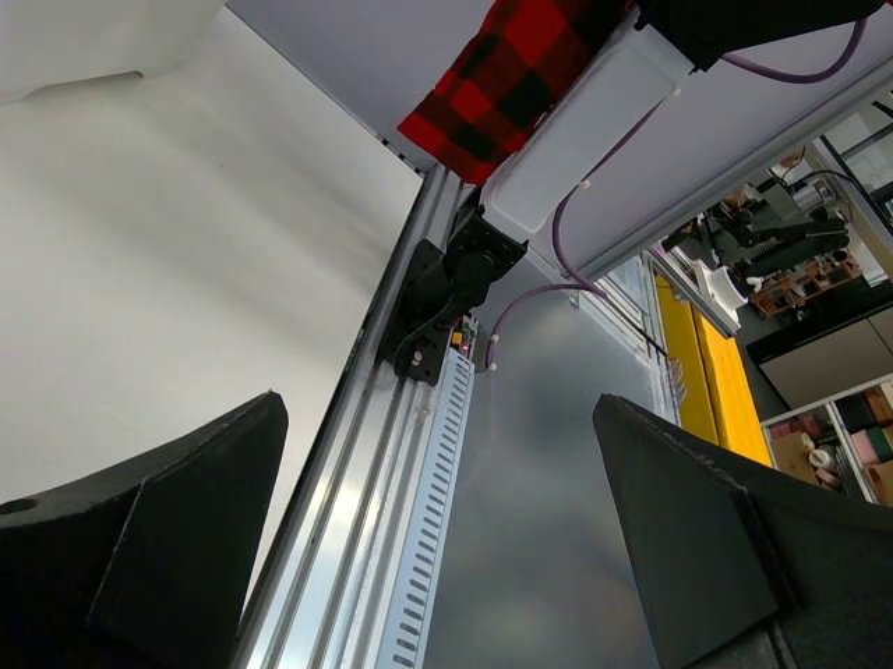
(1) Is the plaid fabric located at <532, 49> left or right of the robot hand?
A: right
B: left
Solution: A
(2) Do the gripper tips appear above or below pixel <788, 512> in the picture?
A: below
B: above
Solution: B
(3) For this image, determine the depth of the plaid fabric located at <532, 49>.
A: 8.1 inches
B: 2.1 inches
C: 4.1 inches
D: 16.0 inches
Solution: D
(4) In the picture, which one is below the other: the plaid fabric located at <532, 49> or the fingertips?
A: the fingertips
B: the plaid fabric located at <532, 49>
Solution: A
